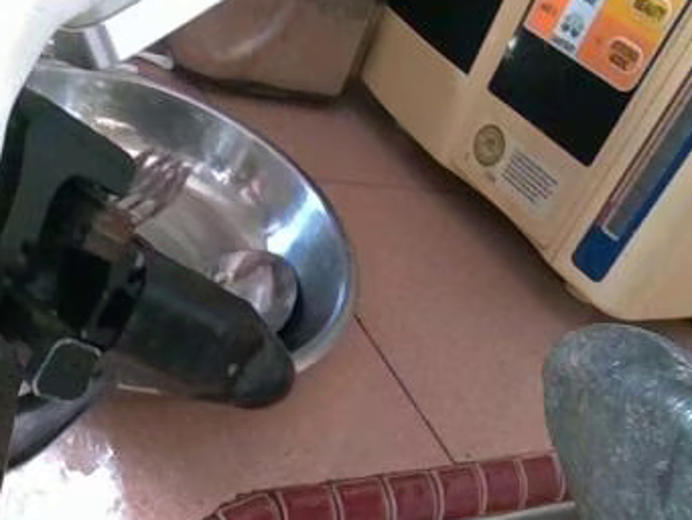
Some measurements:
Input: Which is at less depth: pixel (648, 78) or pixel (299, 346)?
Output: pixel (299, 346)
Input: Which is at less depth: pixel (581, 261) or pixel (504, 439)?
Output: pixel (504, 439)
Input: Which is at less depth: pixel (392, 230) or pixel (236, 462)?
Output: pixel (236, 462)
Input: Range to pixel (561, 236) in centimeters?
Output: 36.9
